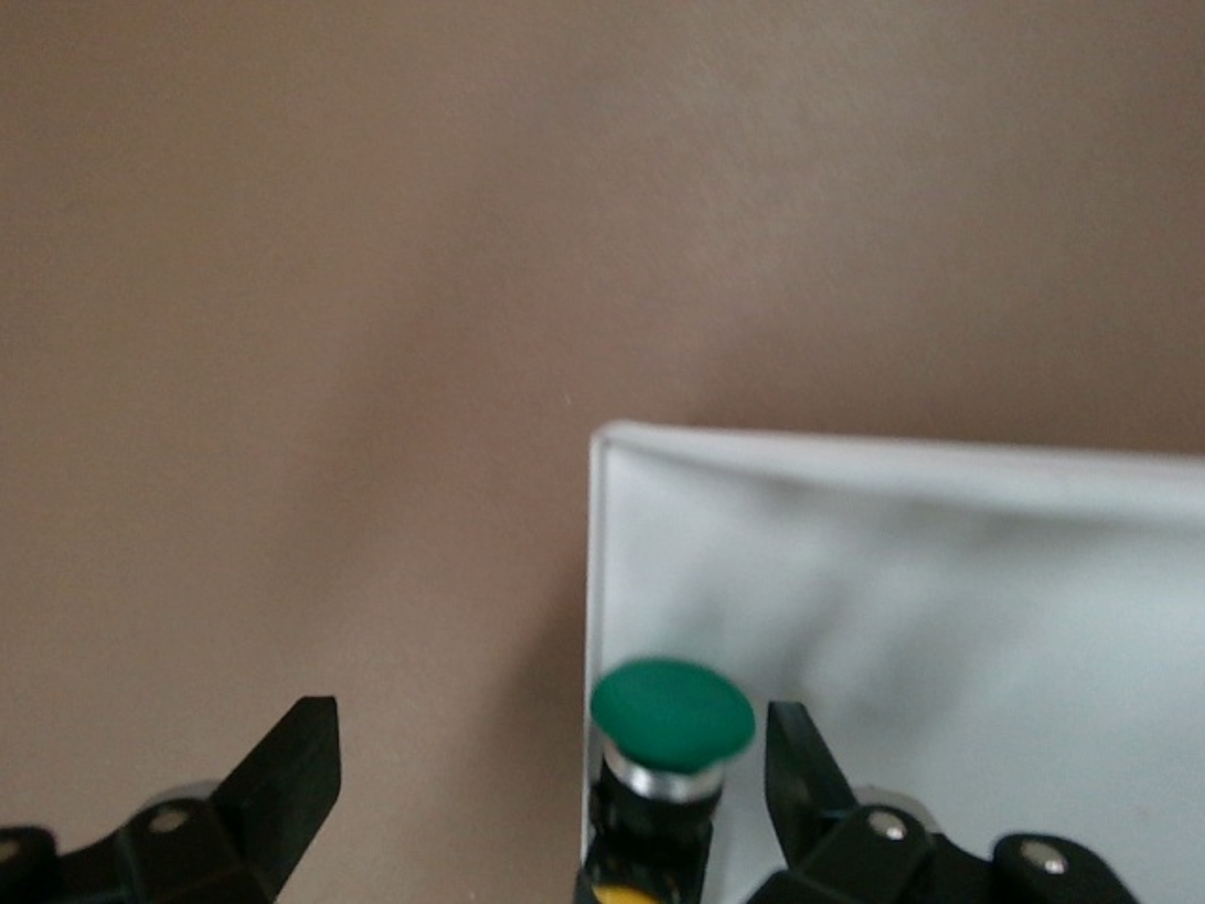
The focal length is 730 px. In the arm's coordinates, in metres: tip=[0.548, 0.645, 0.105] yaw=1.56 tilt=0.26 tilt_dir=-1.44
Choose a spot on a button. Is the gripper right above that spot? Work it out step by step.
Button: at (673, 724)
Where the gripper would land: (621, 620)
Error right in the picture ≈ 0.025 m
Error up in the picture ≈ 0.000 m
Picture right, in the arm's axes = (cos(yaw), sin(yaw)) = (cos(1.56), sin(1.56)) = (0.011, 1.000)
Picture up, in the arm's axes = (-sin(yaw), cos(yaw)) = (-1.000, 0.011)
Move = error right × picture right + error up × picture up = 0.025 × (0.011, 1.000) + 0.000 × (-1.000, 0.011) = (0.000, 0.025) m
Goal = tip + move = (0.548, 0.645) + (0.000, 0.025) = (0.548, 0.670) m
Length of the move = √(0.000² + 0.025²) = 0.025 m
Lined up (within 0.02 m)? 0.025 ≥ 0.02, so no
